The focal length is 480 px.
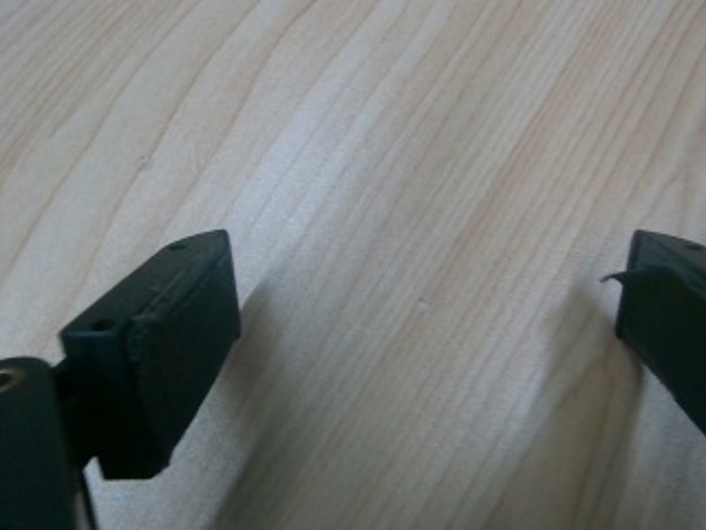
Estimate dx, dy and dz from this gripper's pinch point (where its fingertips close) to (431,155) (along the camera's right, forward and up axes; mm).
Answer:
(-1, 5, 29)

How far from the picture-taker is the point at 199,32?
0.134 metres

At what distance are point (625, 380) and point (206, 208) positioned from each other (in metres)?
0.099

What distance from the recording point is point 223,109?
12.4 centimetres

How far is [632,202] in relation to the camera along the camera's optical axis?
0.107 metres

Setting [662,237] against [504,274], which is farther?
[504,274]

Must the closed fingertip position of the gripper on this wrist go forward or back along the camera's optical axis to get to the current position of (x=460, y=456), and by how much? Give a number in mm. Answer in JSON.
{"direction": "back", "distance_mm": 19}

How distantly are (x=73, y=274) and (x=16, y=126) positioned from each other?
1.80 inches

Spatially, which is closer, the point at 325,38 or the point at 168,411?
the point at 168,411

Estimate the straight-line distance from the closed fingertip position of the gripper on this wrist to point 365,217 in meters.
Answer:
0.021

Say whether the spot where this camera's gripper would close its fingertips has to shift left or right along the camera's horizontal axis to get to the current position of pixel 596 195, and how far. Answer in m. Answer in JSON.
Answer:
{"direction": "right", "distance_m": 0.038}

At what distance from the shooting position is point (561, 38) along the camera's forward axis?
125 mm

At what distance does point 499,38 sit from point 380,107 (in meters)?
0.040

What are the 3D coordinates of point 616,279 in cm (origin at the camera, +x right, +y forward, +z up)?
(5.6, 9.8, -0.3)

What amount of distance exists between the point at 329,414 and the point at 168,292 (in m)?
0.041

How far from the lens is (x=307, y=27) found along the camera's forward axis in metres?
0.133

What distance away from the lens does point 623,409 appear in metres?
0.091

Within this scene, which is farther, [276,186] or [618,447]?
[276,186]

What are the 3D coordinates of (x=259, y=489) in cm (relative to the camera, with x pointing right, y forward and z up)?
(-1.7, 9.2, -4.2)

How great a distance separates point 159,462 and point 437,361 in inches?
2.12

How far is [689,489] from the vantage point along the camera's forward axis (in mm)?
85

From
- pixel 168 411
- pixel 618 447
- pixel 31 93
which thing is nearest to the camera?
pixel 168 411

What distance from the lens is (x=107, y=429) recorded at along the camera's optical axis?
6.5 cm

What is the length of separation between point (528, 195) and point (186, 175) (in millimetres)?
81

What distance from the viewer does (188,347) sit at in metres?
0.074

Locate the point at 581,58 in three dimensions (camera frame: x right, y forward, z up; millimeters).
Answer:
(61, 123, 55)

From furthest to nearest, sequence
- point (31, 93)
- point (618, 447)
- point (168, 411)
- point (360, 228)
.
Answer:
point (31, 93)
point (360, 228)
point (618, 447)
point (168, 411)
